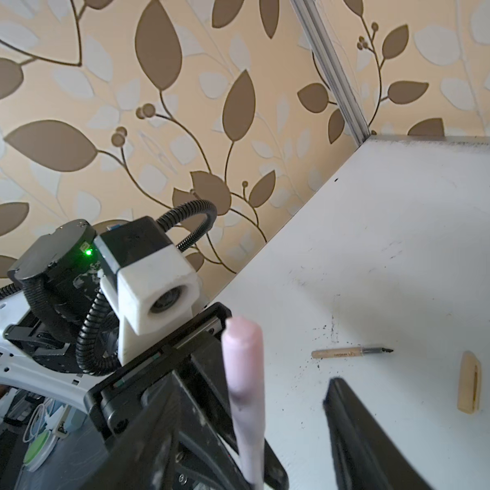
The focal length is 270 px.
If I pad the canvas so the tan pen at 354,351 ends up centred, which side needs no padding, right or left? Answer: Left
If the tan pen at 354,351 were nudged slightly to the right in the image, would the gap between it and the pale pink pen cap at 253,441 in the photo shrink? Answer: No
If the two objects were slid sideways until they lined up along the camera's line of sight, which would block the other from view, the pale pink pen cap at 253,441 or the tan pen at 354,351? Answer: The pale pink pen cap
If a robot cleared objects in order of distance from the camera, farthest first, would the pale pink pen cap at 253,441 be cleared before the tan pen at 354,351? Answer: No
